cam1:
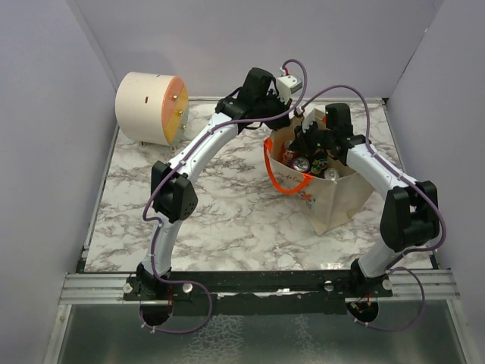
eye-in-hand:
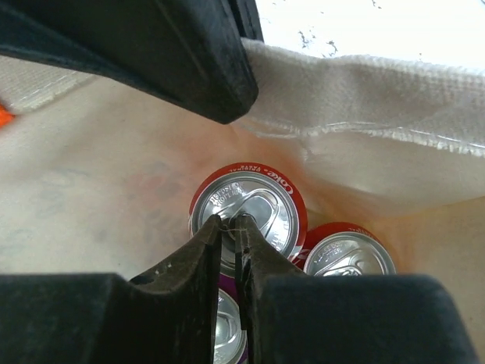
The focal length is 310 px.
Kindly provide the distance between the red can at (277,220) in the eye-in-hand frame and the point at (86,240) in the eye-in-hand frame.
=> 0.188 m
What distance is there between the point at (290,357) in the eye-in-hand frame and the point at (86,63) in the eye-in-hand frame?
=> 0.064 m
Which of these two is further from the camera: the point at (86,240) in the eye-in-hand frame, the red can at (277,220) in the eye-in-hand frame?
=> the point at (86,240) in the eye-in-hand frame
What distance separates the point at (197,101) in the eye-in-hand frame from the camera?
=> 0.077 m
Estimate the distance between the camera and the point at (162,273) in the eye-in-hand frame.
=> 0.080 m
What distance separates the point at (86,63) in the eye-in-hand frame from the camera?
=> 0.063 m
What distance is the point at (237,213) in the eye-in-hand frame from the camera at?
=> 0.157 m
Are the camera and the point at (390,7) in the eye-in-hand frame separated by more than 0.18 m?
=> yes
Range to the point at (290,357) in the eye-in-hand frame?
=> 0.030 m
